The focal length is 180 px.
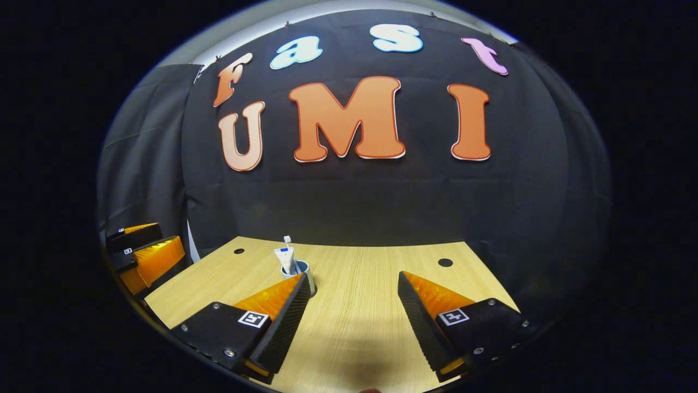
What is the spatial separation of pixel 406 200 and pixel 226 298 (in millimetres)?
703

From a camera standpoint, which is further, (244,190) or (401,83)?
(244,190)

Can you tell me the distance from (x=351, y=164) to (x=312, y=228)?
12.35 inches

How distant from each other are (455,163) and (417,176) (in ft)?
0.46

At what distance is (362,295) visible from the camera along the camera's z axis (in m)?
0.43

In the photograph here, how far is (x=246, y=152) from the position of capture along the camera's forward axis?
0.58 metres

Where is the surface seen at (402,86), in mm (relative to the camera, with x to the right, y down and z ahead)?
(161, -399, 412)

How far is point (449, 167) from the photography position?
1.582 feet

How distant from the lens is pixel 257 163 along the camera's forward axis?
1.947 ft

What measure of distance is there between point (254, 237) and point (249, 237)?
0.343ft

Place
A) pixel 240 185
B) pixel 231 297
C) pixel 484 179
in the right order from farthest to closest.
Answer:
pixel 240 185 → pixel 484 179 → pixel 231 297

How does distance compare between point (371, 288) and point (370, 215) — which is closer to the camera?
point (371, 288)

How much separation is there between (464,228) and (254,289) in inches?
30.77

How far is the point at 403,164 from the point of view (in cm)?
51.4

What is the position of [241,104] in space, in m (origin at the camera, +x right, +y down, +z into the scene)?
(-0.439, -0.441, 0.499)

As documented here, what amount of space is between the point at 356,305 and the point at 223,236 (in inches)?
32.71

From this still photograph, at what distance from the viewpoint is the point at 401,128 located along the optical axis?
1.547 ft

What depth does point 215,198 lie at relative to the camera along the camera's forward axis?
2.328 feet

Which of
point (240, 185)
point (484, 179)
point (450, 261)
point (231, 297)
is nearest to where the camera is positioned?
point (231, 297)

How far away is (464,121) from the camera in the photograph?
0.42 m

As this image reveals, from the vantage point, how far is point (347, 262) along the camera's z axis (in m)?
0.60

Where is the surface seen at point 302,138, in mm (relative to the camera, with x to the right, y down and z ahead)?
(-155, -231, 527)

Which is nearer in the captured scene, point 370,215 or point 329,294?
point 329,294
